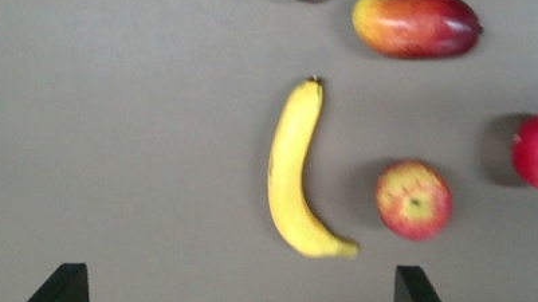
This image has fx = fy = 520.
Counting sideways only, which of the banana or the apple sits farther from the right side of the frame?
[a] the apple
[b] the banana
Answer: [b]
To grab the apple, should the gripper move toward the left or right side of the image?
[a] left
[b] right
Answer: [b]
